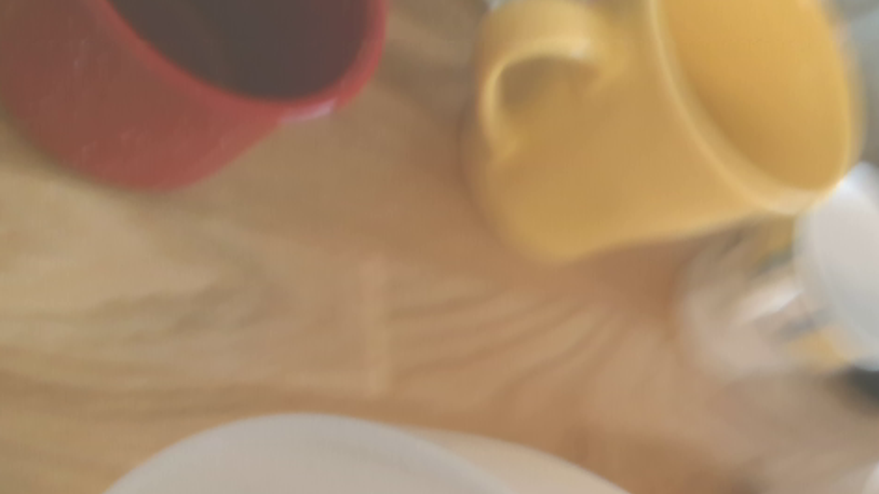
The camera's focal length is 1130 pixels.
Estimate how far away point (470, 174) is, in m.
0.43
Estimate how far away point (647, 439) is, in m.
0.47
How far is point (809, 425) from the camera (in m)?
0.54
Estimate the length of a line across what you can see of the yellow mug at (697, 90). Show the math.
True size ~ 14.1 cm
Edge pixels: (463, 138), (851, 60)
Size in the image = sqrt((851 - 463)**2 + (138 - 60)**2) = 396 px
